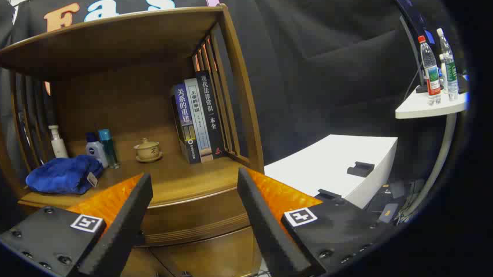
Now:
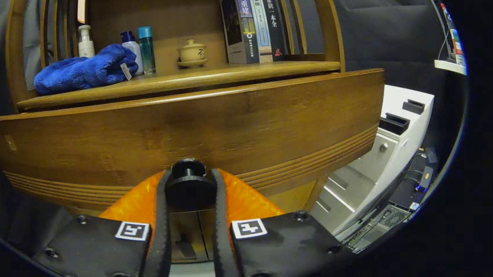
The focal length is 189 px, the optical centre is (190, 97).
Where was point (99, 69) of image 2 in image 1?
[72, 186]
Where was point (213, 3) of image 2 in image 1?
[165, 95]
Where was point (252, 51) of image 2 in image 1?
[193, 154]
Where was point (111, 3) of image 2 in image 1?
[74, 94]
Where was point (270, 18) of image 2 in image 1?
[210, 121]
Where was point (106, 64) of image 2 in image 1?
[77, 183]
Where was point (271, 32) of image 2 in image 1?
[211, 134]
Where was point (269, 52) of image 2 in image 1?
[209, 152]
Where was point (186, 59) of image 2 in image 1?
[142, 157]
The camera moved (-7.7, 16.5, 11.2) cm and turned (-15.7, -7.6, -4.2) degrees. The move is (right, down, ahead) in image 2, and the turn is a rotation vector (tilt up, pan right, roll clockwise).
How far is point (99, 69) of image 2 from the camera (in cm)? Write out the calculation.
In image 1: (72, 186)
Lens distortion: too large to triangulate
Depth ~ 27.6 cm
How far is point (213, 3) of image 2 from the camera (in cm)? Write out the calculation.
In image 1: (165, 95)
Lens distortion: too large to triangulate
Depth ~ 58.2 cm
